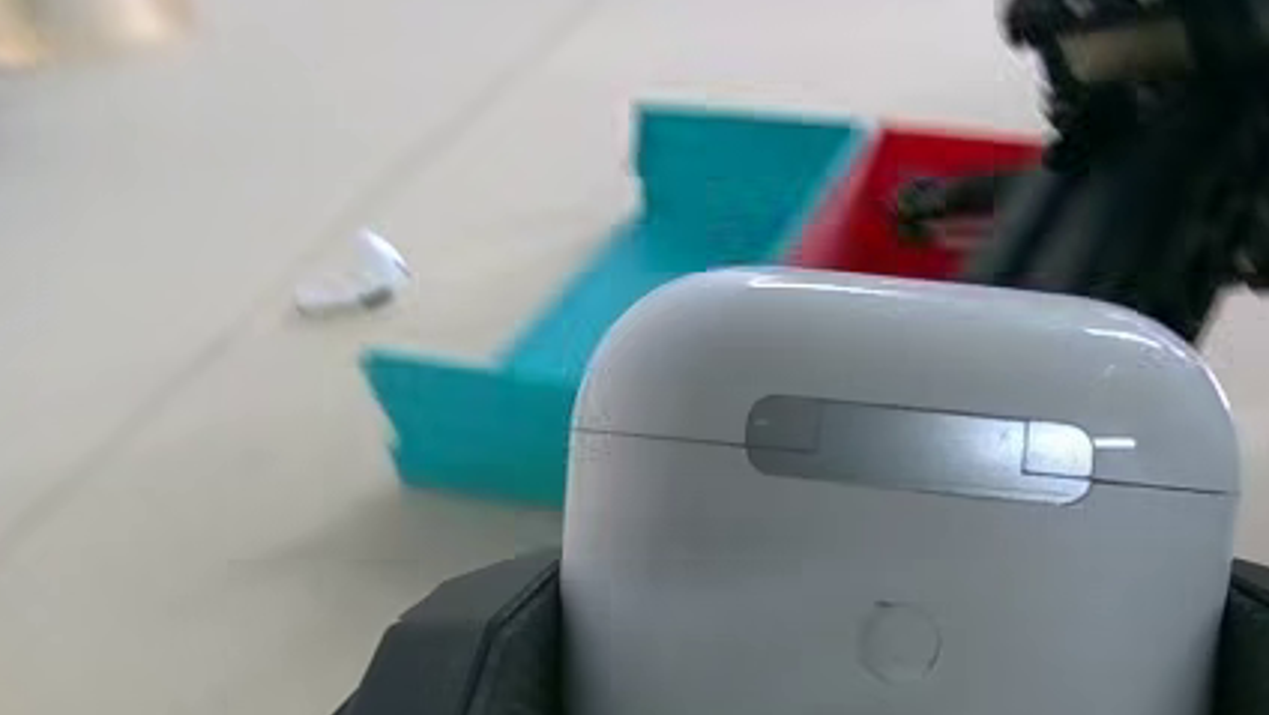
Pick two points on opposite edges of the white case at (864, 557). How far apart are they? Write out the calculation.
True size ≈ 5.2 cm
Edge pixels: (564, 528), (1225, 594)
Size in the image = √((1225 − 564)² + (594 − 528)²) = 664 px
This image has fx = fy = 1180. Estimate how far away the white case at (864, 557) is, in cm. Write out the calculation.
Distance from the camera = focal length × true size ÷ size in the image = 1180 × 5.2 ÷ 664 = 9.2 cm
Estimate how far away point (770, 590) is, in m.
0.09
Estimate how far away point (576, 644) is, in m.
0.10
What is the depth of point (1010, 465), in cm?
8.9
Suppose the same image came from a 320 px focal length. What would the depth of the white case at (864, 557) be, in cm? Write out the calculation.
Distance from the camera = focal length × true size ÷ size in the image = 320 × 5.2 ÷ 664 = 2.5 cm
